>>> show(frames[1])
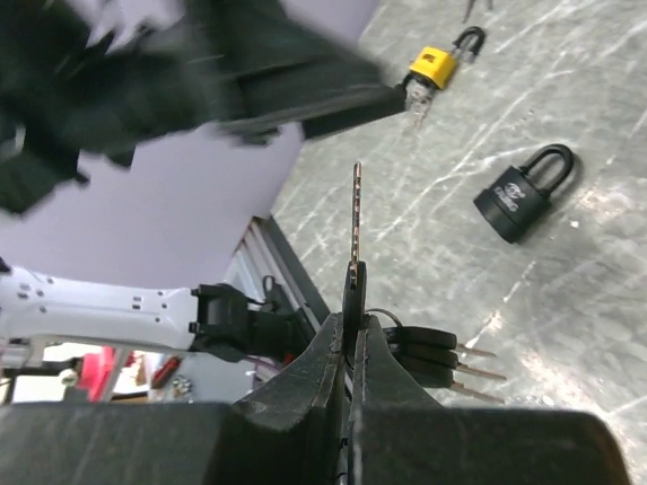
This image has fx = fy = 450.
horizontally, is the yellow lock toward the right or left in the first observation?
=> Right.
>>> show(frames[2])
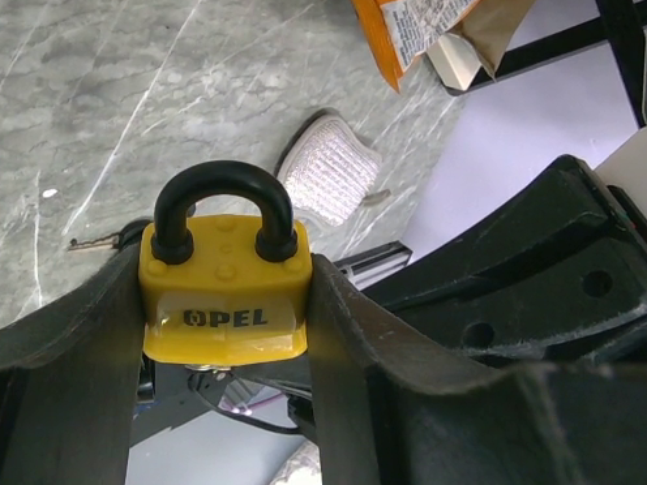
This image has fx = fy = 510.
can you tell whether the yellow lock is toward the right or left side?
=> Left.
